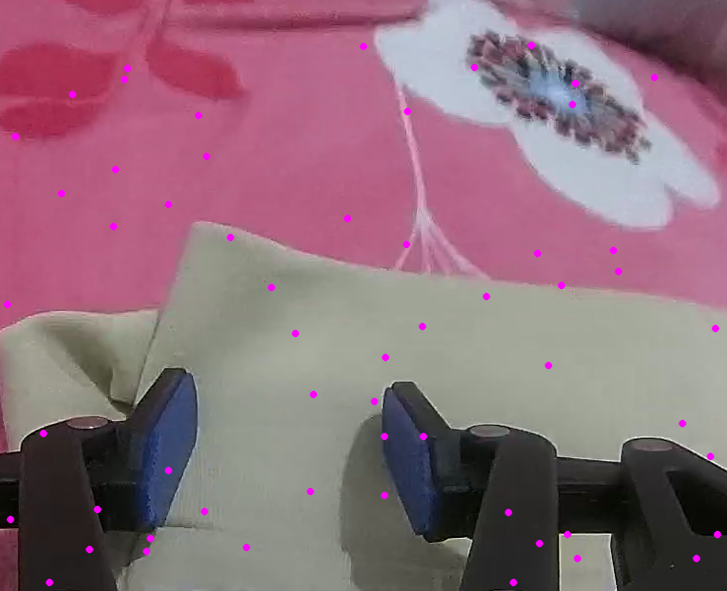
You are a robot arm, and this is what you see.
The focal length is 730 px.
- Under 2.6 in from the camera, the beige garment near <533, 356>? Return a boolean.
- false
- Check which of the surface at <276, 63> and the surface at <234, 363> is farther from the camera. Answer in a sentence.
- The surface at <276, 63>, it's more distant.
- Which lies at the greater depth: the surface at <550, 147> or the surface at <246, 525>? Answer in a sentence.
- It's the surface at <550, 147>.
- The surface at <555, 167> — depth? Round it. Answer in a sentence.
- It's about 14 in away.
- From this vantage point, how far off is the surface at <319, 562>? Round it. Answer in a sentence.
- It's about 5 in away.
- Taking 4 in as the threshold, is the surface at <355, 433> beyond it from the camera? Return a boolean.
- true
